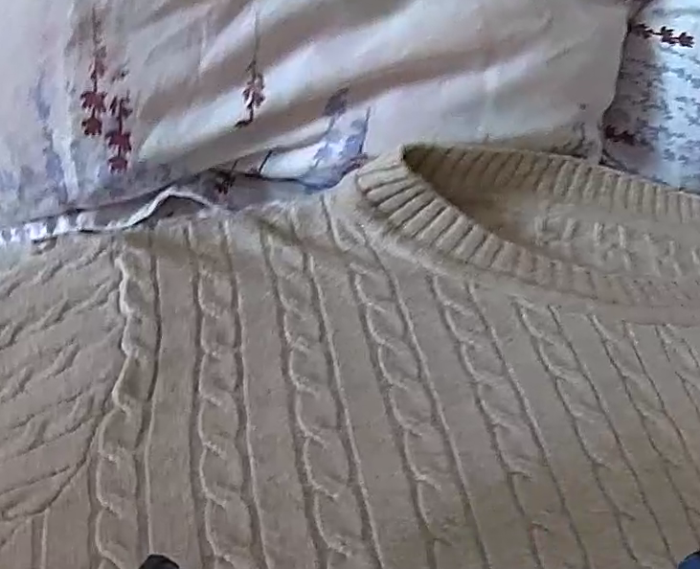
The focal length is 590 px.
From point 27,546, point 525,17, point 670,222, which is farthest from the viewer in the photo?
point 670,222

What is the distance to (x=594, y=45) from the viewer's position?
9.61 inches

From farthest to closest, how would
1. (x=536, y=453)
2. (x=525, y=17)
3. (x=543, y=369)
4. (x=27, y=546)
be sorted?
(x=525, y=17) > (x=543, y=369) > (x=536, y=453) > (x=27, y=546)

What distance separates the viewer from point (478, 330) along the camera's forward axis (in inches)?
8.09

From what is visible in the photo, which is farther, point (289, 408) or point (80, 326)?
point (80, 326)

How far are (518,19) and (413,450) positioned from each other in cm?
17.9

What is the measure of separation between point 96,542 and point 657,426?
0.18 meters

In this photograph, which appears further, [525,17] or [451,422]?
[525,17]

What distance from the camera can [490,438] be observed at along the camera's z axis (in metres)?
0.17

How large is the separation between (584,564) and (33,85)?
242 millimetres

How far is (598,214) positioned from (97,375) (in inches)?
8.98

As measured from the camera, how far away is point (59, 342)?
0.19 m

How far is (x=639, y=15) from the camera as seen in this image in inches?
10.80

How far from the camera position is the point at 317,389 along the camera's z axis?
180 millimetres

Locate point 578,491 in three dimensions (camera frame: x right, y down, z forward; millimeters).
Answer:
(67, 60, 155)

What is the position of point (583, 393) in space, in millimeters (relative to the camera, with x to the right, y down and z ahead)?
(79, 36, 186)

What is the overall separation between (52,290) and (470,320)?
0.16 m

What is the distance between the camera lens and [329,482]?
0.15m

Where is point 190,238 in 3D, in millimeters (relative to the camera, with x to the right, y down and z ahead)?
(-64, -20, 231)

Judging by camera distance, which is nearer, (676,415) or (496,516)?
(496,516)

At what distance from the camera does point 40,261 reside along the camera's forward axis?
224mm

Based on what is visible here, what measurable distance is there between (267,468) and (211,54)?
0.478ft

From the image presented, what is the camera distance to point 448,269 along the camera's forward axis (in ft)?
0.75
